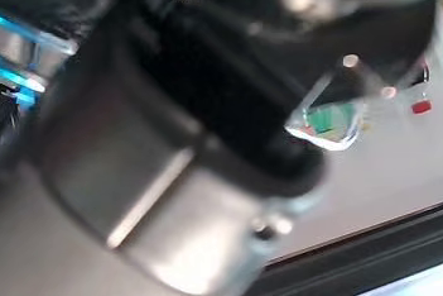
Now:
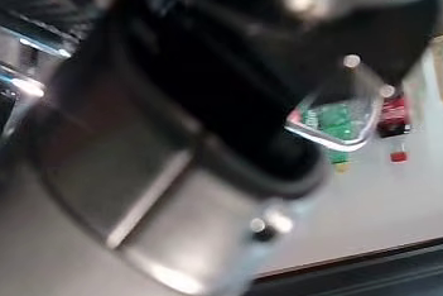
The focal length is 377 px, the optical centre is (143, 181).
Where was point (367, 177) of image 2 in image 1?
[391, 135]
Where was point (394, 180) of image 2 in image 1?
[419, 133]
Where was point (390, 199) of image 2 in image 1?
[420, 154]
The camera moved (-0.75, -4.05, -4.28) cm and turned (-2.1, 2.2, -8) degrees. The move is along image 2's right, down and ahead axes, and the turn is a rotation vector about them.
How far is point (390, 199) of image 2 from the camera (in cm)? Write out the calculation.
Match in image 1: (420, 154)
Lens distortion: small
Corrected for the turn = (420, 154) rotated by (2.1, -2.2, 8) degrees = (401, 178)
Shift in y = 178 − 199 = -21 px
Pixels from centre = 178 − 181 = -3 px
Depth = (focal length × move down − pixels from centre × move ahead) / shift = (377 × (-4.05) − (-3) × (-4.28)) / (-21) = (-1526.85 − 12.84) / (-21) = -1539.69 / (-21) = 73.3 cm
